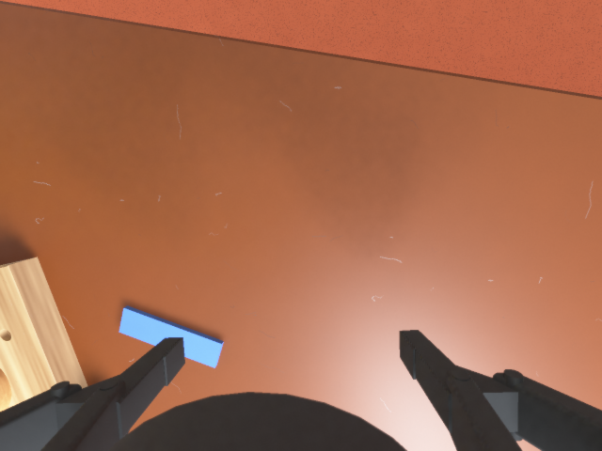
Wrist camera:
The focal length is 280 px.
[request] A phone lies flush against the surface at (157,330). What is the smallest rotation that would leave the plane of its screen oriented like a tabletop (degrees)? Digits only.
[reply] 0
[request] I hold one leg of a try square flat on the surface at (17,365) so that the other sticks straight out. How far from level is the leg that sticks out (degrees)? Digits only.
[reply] 90
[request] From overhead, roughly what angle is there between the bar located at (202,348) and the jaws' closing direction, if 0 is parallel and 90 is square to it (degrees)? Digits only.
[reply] 20
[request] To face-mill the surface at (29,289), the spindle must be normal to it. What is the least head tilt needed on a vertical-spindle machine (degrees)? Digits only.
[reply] 90
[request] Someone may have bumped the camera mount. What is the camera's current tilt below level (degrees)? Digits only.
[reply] 77
